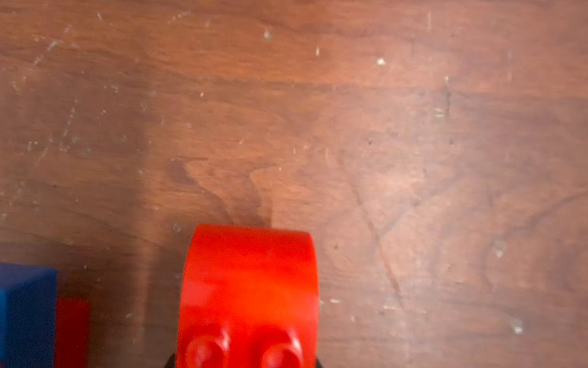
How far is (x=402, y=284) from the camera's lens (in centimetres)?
11.4

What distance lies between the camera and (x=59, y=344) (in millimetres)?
88

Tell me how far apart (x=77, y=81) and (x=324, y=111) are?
3.52 inches

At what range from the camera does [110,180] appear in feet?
0.339

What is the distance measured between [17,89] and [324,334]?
0.140 m

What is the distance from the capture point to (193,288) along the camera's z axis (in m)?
0.071

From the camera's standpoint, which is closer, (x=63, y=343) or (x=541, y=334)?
(x=63, y=343)

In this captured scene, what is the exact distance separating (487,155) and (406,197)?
1.15 inches

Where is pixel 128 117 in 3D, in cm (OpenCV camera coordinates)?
(-6.0, -2.2, 10.3)

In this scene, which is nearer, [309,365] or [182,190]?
[309,365]

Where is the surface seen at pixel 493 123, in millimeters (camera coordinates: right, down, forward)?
(65, -19, 115)

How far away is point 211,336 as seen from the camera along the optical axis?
0.219 feet

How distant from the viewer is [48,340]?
0.269 ft

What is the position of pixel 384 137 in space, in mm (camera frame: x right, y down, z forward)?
(30, -15, 112)

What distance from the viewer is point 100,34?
0.101 meters

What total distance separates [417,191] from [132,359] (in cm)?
11.6

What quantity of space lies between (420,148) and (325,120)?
0.108ft

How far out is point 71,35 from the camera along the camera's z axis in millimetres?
100

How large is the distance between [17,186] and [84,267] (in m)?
0.038

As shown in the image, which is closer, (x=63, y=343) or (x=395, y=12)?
(x=63, y=343)

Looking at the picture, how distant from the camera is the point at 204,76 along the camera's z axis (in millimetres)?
105
